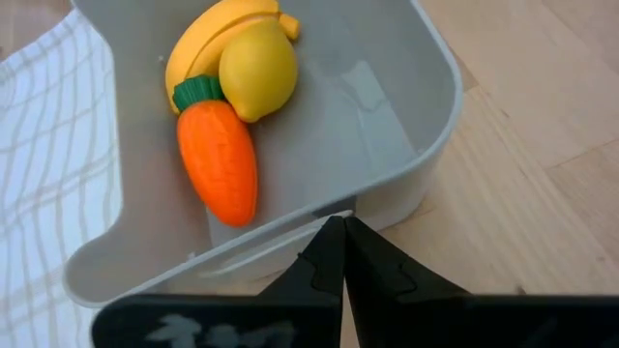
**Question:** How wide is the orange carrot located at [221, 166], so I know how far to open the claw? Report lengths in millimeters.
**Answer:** approx. 35 mm

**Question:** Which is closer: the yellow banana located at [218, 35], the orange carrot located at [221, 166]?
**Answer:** the orange carrot

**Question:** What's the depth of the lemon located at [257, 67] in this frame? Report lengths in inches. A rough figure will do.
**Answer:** approx. 6 in

